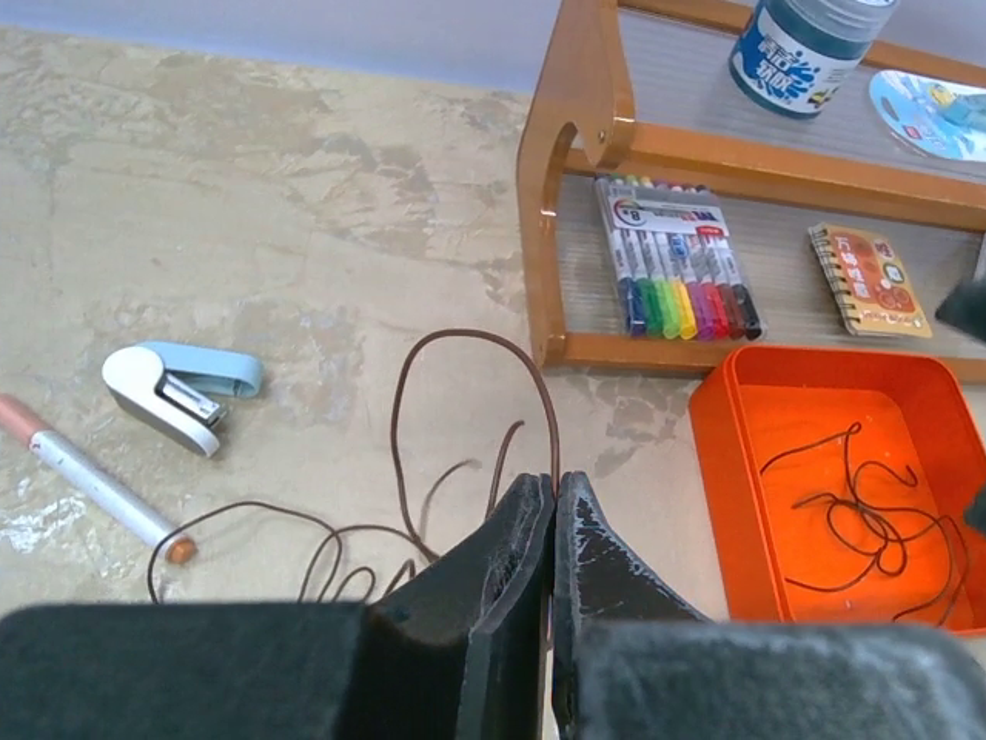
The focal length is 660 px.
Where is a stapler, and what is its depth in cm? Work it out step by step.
Pixel: (160, 376)
Edge pixels: (151, 425), (198, 347)
Apparent size = sqrt((198 - 151)^2 + (425 - 347)^2) = 91 px
Actual size ≈ 4.5 cm
Distance = focal length * actual size / apparent size = 660 * 4.5 / 91 = 32.6 cm
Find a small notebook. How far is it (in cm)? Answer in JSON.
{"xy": [868, 281], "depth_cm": 53.0}
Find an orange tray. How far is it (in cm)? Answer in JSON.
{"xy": [783, 396], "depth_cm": 48.0}
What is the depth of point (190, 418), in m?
0.330
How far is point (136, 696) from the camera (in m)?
0.030
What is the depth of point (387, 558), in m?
0.349
